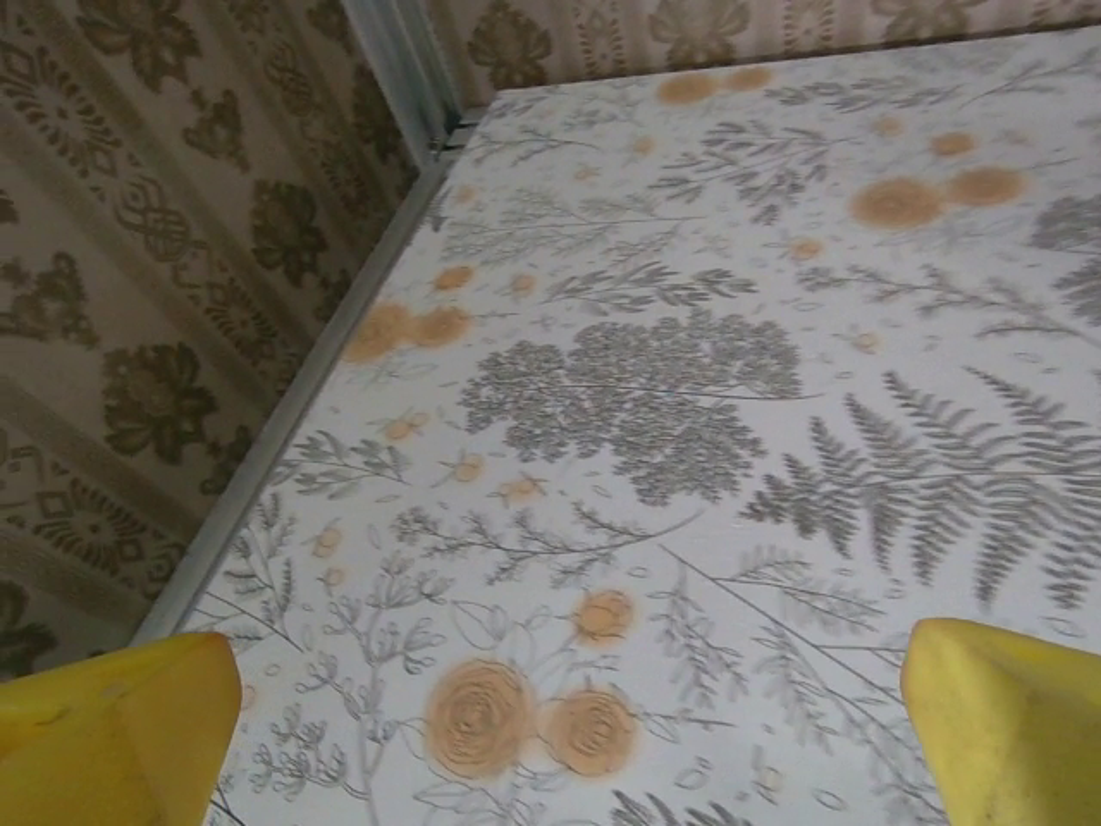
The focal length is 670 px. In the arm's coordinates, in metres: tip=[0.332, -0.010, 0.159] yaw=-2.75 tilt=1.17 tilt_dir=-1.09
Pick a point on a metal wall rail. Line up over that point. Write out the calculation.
Metal wall rail: pixel (322, 369)
Spot straight below the gripper: below the picture
Error right in the picture ~ -0.169 m
Error up in the picture ~ 0.229 m
Picture right, in the arm's axes = (cos(yaw), sin(yaw)) = (cos(-2.75), sin(-2.75)) = (-0.924, -0.382)
Picture up, in the arm's axes = (-sin(yaw), cos(yaw)) = (0.382, -0.924)
Move = error right * picture right + error up * picture up = -0.169 * (-0.924, -0.382) + 0.229 * (0.382, -0.924) = (0.244, -0.147) m
Goal = tip + move = (0.332, -0.010) + (0.244, -0.147) = (0.576, -0.157) m
Length of the move = sqrt(0.244**2 + (-0.147)**2) = 0.285 m
Lined up before moving (within 0.02 m)? 0.285 >= 0.02, so no
